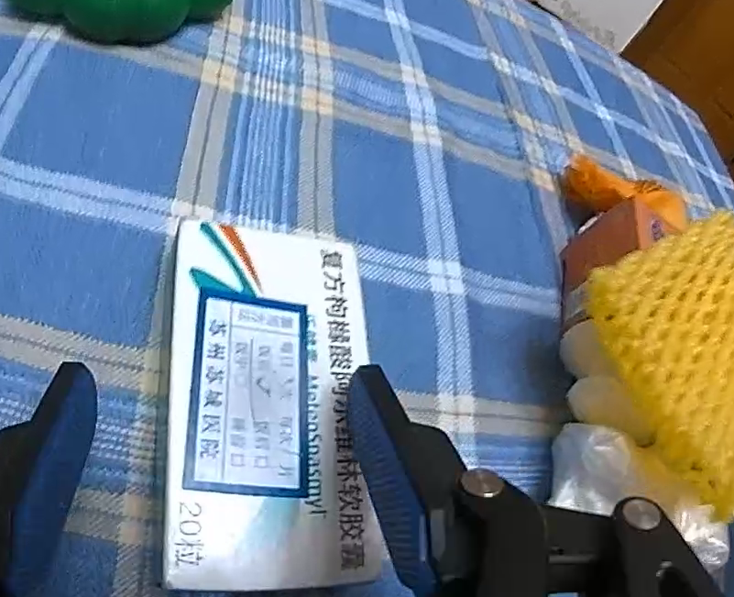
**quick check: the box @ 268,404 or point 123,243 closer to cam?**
Measured from the camera, the closer of the box @ 268,404 and point 123,243 is the box @ 268,404.

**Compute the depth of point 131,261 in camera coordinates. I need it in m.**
Relative to the camera, point 131,261 sits at a depth of 0.143 meters.

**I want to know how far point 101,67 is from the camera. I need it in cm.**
Looking through the camera, point 101,67 is about 16.6 centimeters away.

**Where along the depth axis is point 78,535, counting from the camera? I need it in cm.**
From where the picture was taken, point 78,535 is about 10.7 centimeters away.

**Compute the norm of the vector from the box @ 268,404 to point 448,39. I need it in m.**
The real-world distance between the box @ 268,404 and point 448,39 is approximately 0.233 meters.

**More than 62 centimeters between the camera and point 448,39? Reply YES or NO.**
NO

